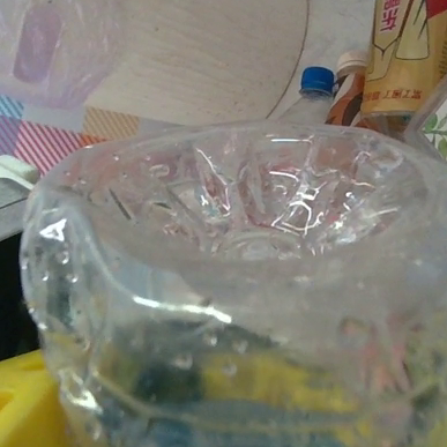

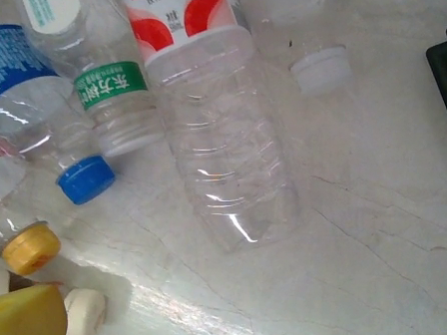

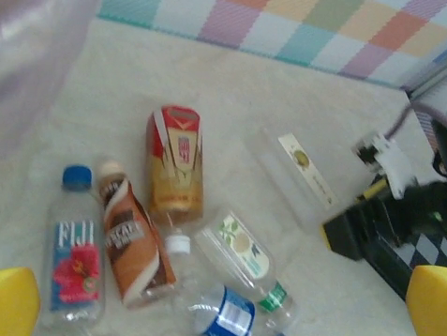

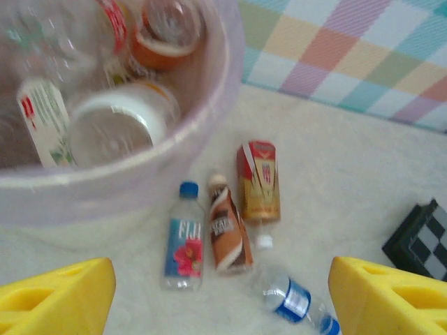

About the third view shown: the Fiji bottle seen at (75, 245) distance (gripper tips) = 295mm.
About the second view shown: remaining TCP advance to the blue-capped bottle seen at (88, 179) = 136mm.
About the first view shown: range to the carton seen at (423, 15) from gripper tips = 266mm.
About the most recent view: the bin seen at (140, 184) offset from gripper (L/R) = Left: 54mm.
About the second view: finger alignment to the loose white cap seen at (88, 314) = Left: 104mm; down: 121mm.
